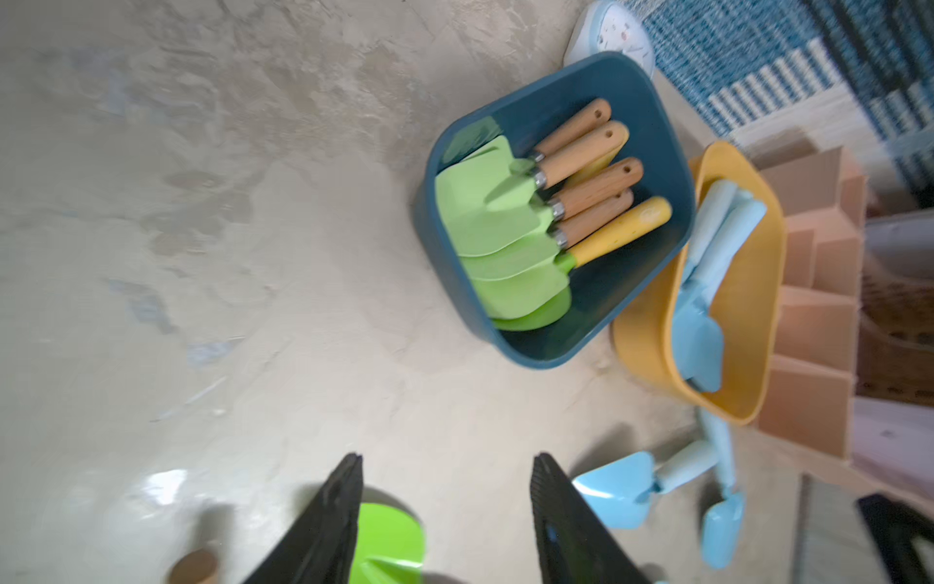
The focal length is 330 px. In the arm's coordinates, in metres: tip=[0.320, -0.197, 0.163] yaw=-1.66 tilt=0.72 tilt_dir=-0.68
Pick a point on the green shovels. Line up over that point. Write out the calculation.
Green shovels: pixel (490, 212)
Spot straight below the gripper: (361, 384)
Gap right in the picture: about 0.095 m
Gap up in the picture: about 0.122 m
Picture right, in the arm's axes = (cos(yaw), sin(yaw)) = (cos(-1.66), sin(-1.66)) = (-0.089, -0.996)
Picture up, in the arm's axes = (-sin(yaw), cos(yaw)) = (0.996, -0.089)
Move = gap right * picture right + gap up * picture up = 0.095 * (-0.089, -0.996) + 0.122 * (0.996, -0.089) = (0.113, -0.105) m
New position = tip + move = (0.320, -0.197) + (0.113, -0.105) = (0.433, -0.302) m
Distance to move = sqrt(0.113^2 + (-0.105)^2) = 0.154 m
Already lined up (within 0.02 m)? 0.154 >= 0.02, so no
